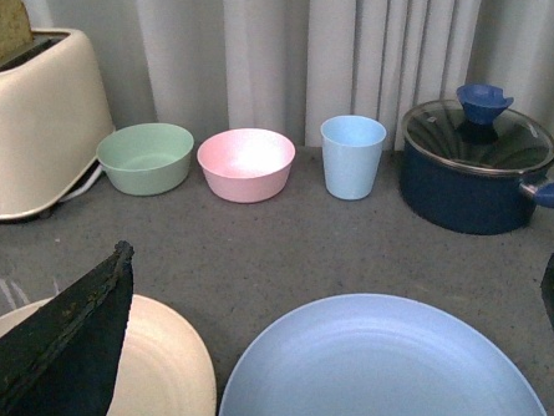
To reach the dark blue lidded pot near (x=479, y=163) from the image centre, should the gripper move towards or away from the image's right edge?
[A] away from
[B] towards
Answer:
B
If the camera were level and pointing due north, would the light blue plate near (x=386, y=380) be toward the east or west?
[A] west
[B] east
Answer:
B
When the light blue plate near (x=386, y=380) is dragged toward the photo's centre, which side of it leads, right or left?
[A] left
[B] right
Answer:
A
